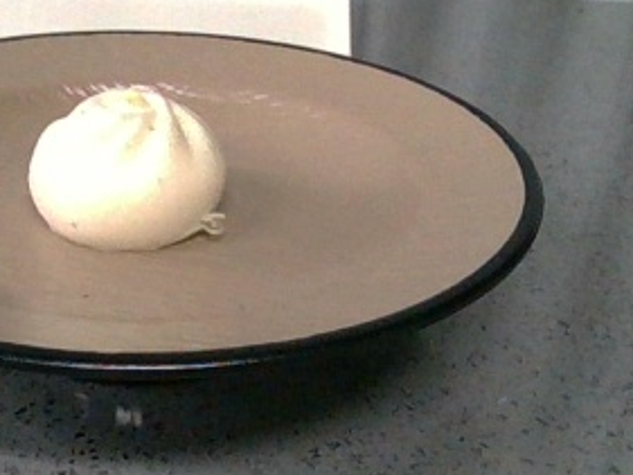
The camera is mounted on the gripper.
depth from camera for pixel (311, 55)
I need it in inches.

13.3 inches

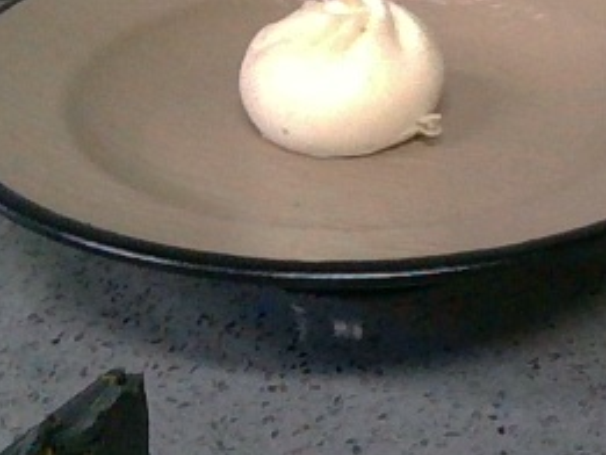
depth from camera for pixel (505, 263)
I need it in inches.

6.6 inches

